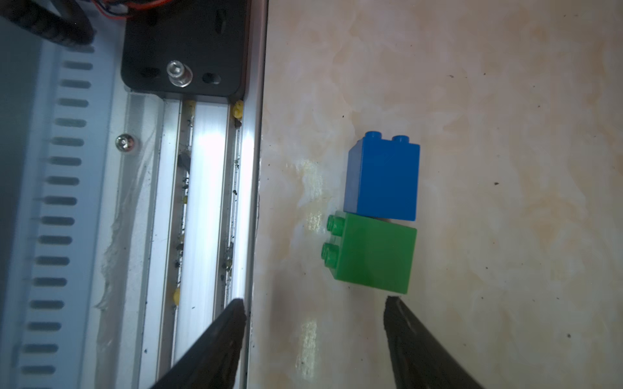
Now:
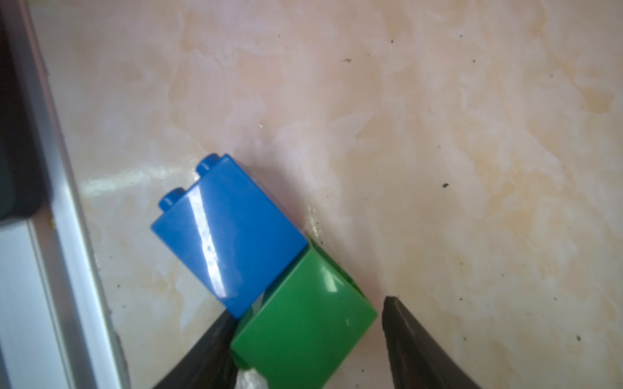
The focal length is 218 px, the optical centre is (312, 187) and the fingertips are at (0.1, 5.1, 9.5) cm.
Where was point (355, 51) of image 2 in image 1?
[458, 72]
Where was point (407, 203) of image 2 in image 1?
[466, 185]
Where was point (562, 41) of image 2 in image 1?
[609, 115]
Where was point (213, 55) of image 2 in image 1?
[367, 44]
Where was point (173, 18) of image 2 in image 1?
[349, 13]
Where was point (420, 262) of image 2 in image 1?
[463, 230]
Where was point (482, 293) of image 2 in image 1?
[503, 271]
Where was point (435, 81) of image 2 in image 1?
[507, 110]
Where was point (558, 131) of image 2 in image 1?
[590, 177]
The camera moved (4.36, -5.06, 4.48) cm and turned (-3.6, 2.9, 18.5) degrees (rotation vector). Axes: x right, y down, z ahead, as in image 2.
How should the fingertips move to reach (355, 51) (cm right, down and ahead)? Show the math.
Match in image 1: (458, 72)
Lens distortion: small
Without the rotation = (458, 72) rotated by (3.6, -2.9, -18.5) degrees = (402, 18)
Parallax in x = 402 - 355 = 47 px
Pixels from centre = 402 - 312 = 90 px
Depth = (focal length × move right - pixels from centre × move ahead) / parallax = (218 × 4.36 - 90 × 4.48) / 47 = (950.48 - 403.2) / 47 = 547.28 / 47 = 11.6 cm
Right of the camera ≈ 2.3 cm
Down from the camera ≈ -6.8 cm
Offset = (right, down, depth) - fingertips = (2.3, -6.8, 11.6) - (0.1, 5.1, 9.5) = (2.2, -11.9, 2.1) cm
Would closing now pinch that exact spot? no
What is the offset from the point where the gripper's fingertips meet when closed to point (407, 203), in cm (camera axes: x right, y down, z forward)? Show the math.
Match in image 1: (466, 185)
Lens distortion: small
Without the rotation = (466, 185) rotated by (3.6, -2.9, -18.5) degrees = (441, 126)
Parallax in y = 126 - 203 = -77 px
Pixels from centre = 126 - 187 = -61 px
Depth = (focal length × move down - pixels from centre × move ahead) / parallax = (218 × (-5.06) - (-61) × 4.48) / (-77) = (-1103.08 - (-273.28)) / (-77) = -829.8 / (-77) = 10.8 cm
Right of the camera = (x - centre x) × depth / focal length = (407 - 312) × 10.8 / 218 = 4.7 cm
Down from the camera = (y - centre y) × depth / focal length = (203 - 187) × 10.8 / 218 = 0.8 cm
Offset = (right, down, depth) - fingertips = (4.7, 0.8, 10.8) - (0.1, 5.1, 9.5) = (4.6, -4.3, 1.3) cm
Would closing now pinch that exact spot? no
